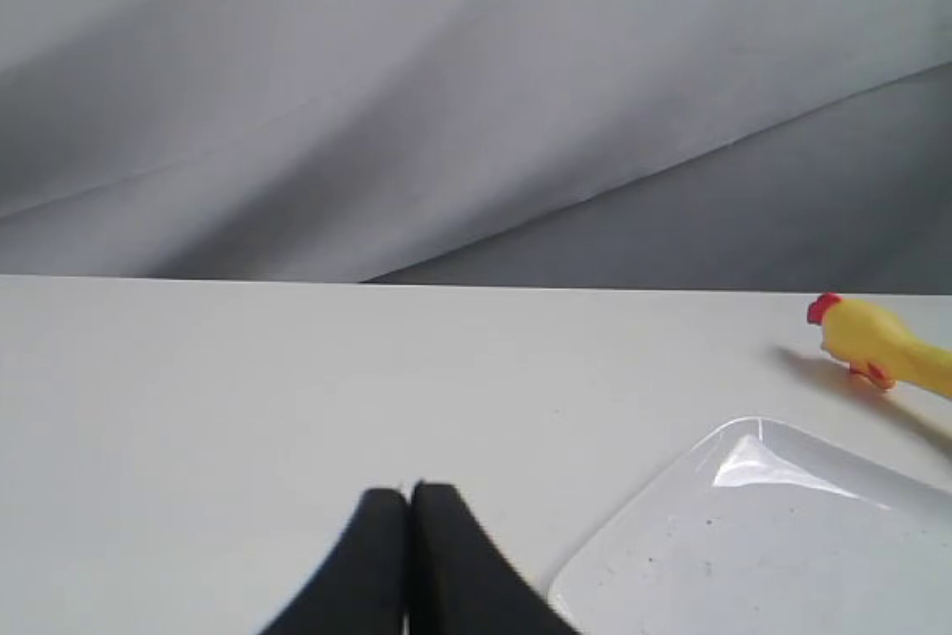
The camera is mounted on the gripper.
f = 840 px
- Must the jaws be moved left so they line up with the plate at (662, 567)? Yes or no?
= no
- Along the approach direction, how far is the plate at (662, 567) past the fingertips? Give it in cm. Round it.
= 24
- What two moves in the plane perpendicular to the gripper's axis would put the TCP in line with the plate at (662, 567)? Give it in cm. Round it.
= right: 12, down: 16
